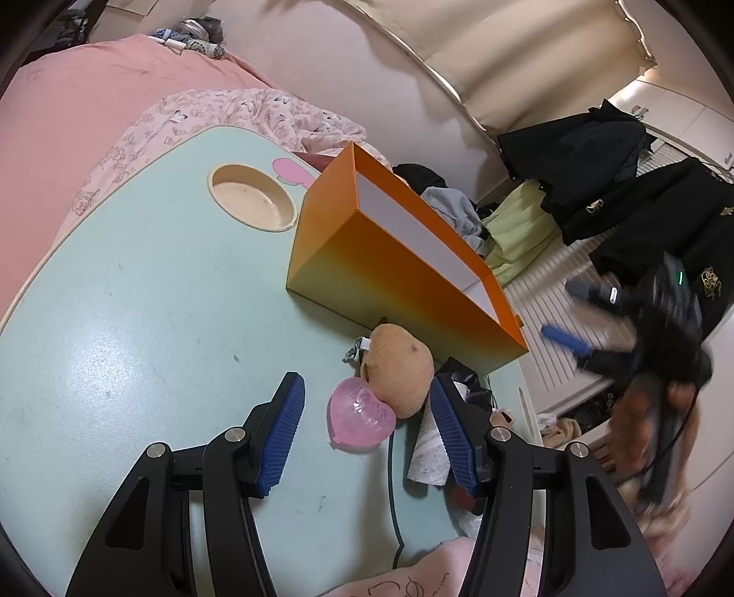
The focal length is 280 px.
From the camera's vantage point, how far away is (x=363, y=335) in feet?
0.653

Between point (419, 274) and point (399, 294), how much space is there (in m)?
0.019

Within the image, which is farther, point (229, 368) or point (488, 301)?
point (488, 301)

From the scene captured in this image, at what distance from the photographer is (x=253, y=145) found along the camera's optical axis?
0.773 ft

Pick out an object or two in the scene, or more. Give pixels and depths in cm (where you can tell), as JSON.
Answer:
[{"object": "brown plush", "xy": [396, 367], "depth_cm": 15.6}, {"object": "pink heart case", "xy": [360, 415], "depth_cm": 13.8}, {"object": "mint-green table", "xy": [136, 298], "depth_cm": 9.5}, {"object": "orange box", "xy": [390, 271], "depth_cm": 16.2}, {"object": "pink bed", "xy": [69, 105]}]

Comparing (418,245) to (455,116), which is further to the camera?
(455,116)

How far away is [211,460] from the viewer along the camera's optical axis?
60 millimetres

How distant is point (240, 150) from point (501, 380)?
16.88 inches

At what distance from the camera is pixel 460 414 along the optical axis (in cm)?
8.4

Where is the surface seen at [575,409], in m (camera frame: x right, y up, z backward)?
(0.657, -0.320, -0.654)

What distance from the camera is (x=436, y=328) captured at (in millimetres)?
203

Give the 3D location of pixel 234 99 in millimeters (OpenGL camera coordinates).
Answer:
(-365, 578, -565)

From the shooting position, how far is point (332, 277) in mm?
165

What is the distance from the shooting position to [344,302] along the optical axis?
181mm

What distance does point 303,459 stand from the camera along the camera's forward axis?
4.50 inches

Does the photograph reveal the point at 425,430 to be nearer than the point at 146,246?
No

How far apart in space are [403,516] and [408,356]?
9.8 centimetres

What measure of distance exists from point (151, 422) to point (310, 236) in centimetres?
13.8
